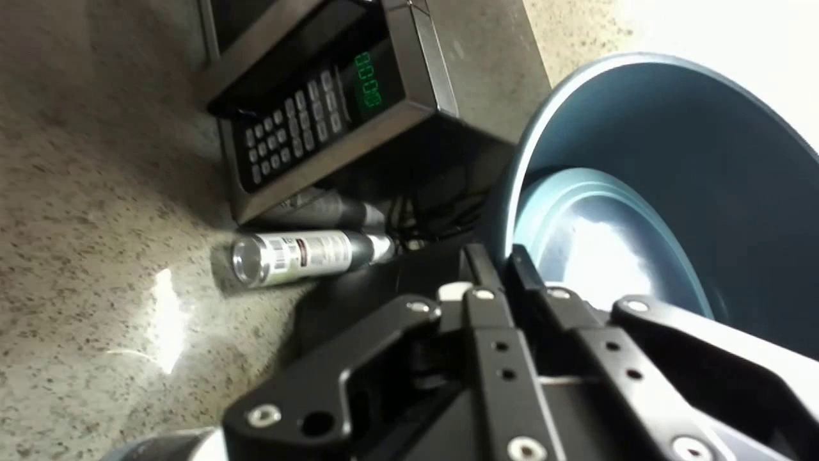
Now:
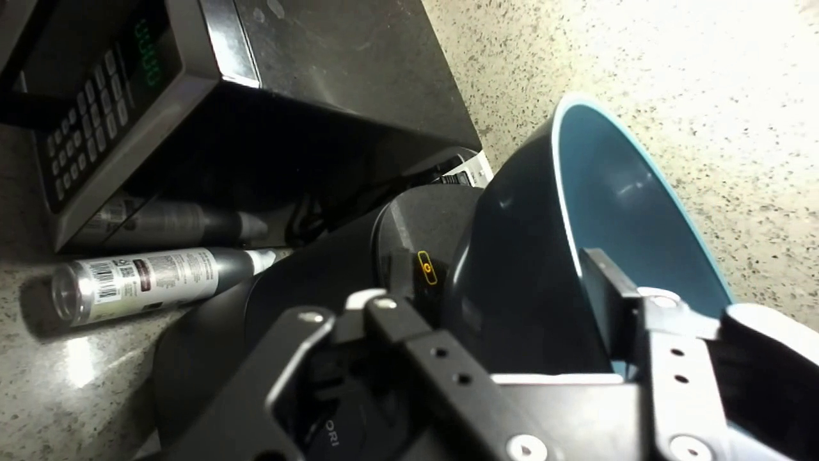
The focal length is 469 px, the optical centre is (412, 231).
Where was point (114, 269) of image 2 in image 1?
[284, 246]
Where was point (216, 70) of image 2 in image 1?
[433, 103]
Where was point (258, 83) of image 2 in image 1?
[456, 112]
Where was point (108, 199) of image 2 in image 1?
[303, 188]
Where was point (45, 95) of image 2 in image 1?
[256, 98]
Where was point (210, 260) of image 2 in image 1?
[346, 244]
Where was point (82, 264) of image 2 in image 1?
[262, 238]
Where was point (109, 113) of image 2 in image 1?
[321, 120]
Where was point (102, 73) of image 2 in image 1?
[316, 88]
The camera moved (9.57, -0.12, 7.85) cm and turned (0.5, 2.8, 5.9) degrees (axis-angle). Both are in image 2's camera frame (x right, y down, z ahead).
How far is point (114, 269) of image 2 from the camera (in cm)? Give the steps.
Same point in image 1: (284, 246)
Lens distortion: small
Corrected for the turn = (284, 246) rotated by (-0.5, -2.8, -5.9) degrees = (261, 265)
Disparity in x = 261 - 114 = 147 px
Pixels from centre = 261 - 412 = -151 px
Depth = (focal length * move right - pixels from centre * move ahead) / disparity = (469 * 9.57 - (-151) * 7.85) / 147 = (4488.33 - (-1185.35)) / 147 = 5673.68 / 147 = 38.6 cm
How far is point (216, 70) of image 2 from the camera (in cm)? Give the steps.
Same point in image 1: (433, 103)
Lens distortion: small
Corrected for the turn = (433, 103) rotated by (-0.5, -2.8, -5.9) degrees = (397, 107)
Disparity in x = 397 - 216 = 181 px
Pixels from centre = 397 - 412 = -15 px
Depth = (focal length * move right - pixels from centre * move ahead) / disparity = (469 * 9.57 - (-15) * 7.85) / 181 = (4488.33 - (-117.75)) / 181 = 4606.08 / 181 = 25.4 cm
